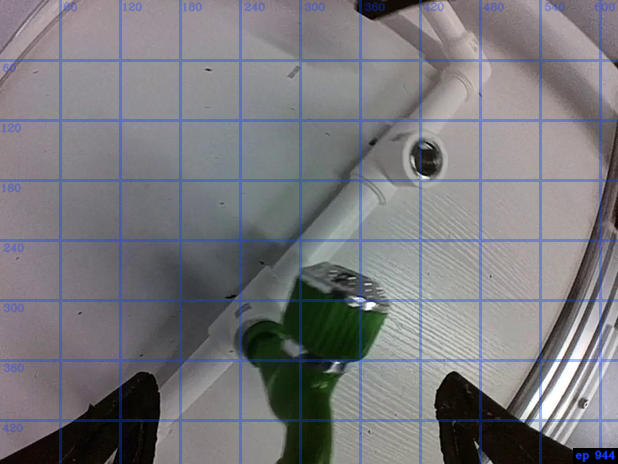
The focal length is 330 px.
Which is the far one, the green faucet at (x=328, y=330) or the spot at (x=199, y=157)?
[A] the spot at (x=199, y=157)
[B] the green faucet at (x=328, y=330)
[A] the spot at (x=199, y=157)
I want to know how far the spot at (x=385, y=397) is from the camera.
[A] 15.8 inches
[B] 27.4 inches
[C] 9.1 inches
[C] 9.1 inches
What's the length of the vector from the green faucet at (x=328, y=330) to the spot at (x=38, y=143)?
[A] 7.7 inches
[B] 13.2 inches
[B] 13.2 inches
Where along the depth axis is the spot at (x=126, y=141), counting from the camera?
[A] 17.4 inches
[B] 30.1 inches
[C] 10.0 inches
[C] 10.0 inches
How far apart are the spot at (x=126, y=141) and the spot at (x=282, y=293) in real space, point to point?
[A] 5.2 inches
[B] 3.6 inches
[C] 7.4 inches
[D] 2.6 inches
[C] 7.4 inches
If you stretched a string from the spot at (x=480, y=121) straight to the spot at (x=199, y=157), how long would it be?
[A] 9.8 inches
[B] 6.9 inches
[A] 9.8 inches
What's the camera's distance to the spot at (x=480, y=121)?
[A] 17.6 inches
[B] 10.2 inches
[B] 10.2 inches
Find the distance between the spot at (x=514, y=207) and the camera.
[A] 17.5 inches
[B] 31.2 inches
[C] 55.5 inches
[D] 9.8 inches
[D] 9.8 inches
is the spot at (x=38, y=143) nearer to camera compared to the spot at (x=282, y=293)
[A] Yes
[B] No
[B] No
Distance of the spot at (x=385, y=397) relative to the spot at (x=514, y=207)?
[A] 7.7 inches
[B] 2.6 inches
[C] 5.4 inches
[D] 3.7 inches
[A] 7.7 inches
